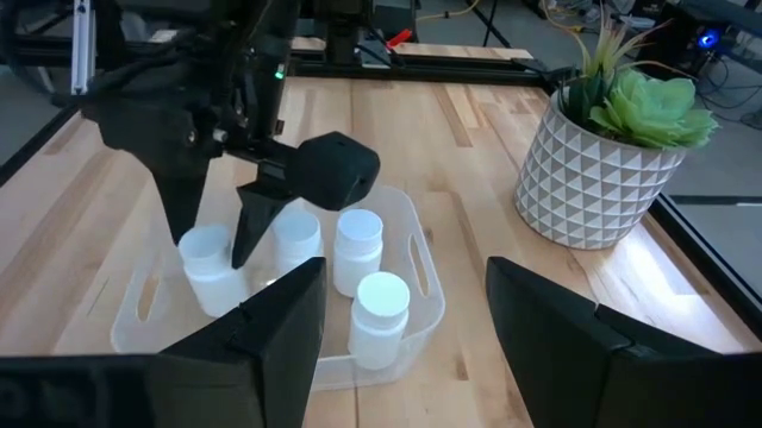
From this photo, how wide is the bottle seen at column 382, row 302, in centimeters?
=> 3.6 centimeters
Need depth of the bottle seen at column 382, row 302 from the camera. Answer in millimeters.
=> 253 millimeters
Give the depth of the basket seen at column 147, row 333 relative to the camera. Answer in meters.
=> 0.300 meters
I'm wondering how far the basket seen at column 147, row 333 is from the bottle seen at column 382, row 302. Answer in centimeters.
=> 19.3 centimeters
